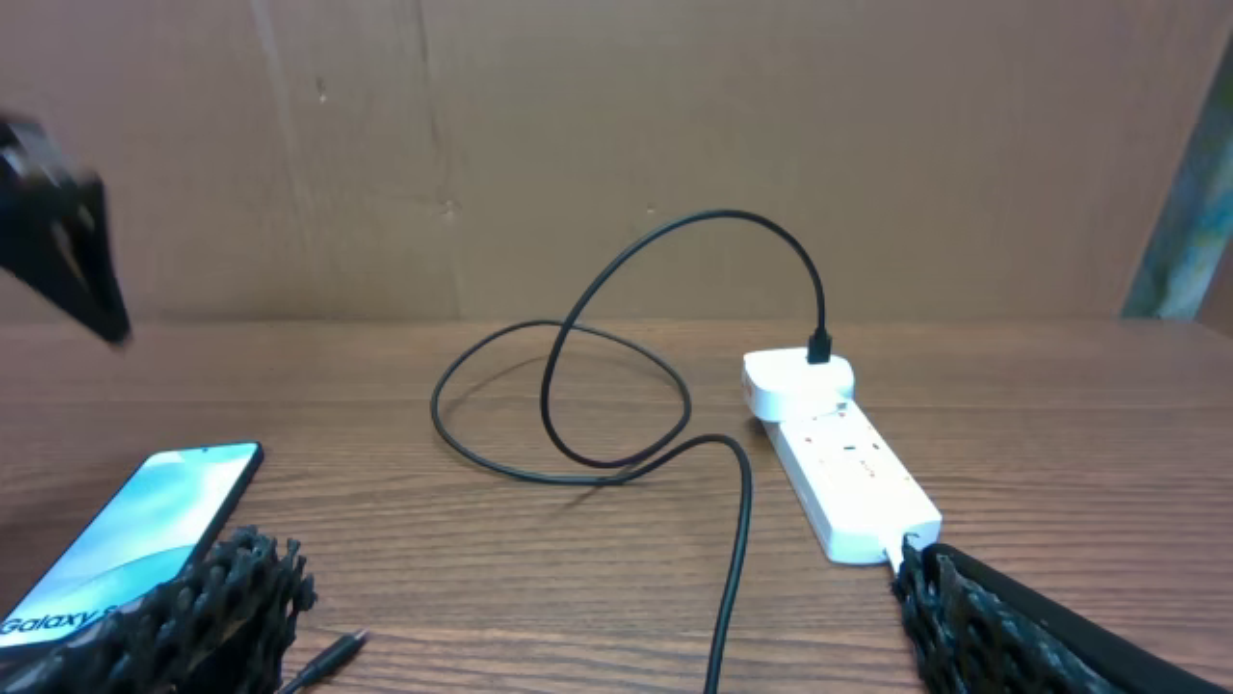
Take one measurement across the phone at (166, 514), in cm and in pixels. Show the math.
Physical size: about 15.0 cm
Opposite edges: (56, 641), (229, 444)
Apparent size = sqrt((229 - 56)^2 + (641 - 444)^2) = 262 px
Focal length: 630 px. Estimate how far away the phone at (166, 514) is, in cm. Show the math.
Depth = focal length * physical size / apparent size = 630 * 15.0 / 262 = 36.1 cm
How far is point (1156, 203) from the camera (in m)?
0.562
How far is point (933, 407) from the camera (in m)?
0.471
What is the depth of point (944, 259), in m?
0.594
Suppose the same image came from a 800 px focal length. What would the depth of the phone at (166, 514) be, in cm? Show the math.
Depth = focal length * physical size / apparent size = 800 * 15.0 / 262 = 45.8 cm
